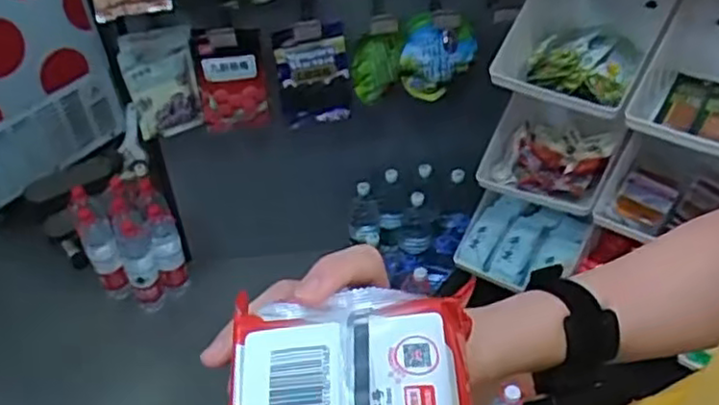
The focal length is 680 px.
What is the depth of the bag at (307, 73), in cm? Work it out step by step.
Opposite edges: (305, 20), (321, 122)
Real size ≈ 23.8 cm
Size in the image = √((321 - 305)² + (122 - 20)²) = 103 px
Distance = focal length × real size / size in the image = 680 × 23.8 / 103 = 157.1 cm
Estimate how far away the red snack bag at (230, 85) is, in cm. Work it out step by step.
Opposite edges: (220, 27), (238, 126)
Real size ≈ 22.6 cm
Size in the image = √((238 - 220)² + (126 - 27)²) = 101 px
Distance = focal length × real size / size in the image = 680 × 22.6 / 101 = 152.2 cm
